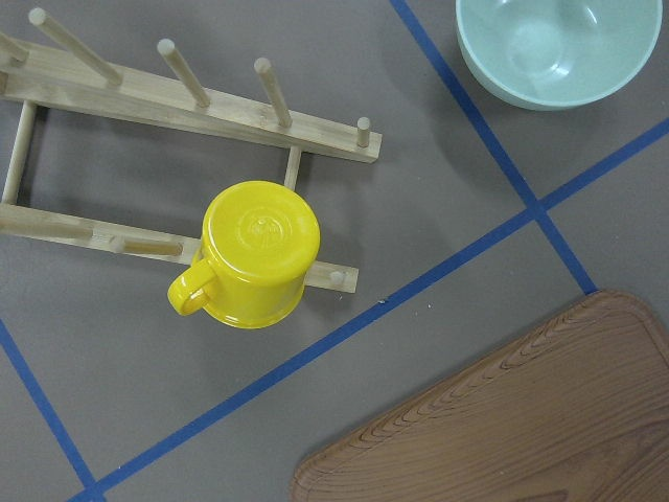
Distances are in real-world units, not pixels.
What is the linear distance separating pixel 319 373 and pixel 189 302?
0.425 ft

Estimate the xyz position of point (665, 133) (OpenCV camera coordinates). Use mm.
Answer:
(253, -92, 370)

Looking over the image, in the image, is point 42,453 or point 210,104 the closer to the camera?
point 210,104

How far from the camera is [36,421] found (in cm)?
37.5

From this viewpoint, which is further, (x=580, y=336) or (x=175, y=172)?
(x=175, y=172)

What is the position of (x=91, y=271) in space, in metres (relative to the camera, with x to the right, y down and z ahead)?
(-0.190, 0.014, 0.379)

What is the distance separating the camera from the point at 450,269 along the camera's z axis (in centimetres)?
37.0

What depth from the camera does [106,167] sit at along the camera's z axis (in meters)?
0.38

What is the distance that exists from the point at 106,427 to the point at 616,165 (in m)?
0.44

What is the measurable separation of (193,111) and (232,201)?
94mm

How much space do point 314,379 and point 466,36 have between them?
0.880ft

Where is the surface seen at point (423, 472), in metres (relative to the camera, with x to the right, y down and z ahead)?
(0.064, 0.158, 0.349)

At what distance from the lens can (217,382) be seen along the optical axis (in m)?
0.37

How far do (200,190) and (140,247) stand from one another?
0.12 m

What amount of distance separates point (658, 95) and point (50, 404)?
52.6 centimetres

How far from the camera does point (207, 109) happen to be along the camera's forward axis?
33.0 centimetres

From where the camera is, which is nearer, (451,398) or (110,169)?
(451,398)

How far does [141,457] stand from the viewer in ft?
1.22

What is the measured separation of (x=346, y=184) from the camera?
37.6cm

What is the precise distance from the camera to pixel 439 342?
14.46 inches

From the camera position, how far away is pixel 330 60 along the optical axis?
38.0cm
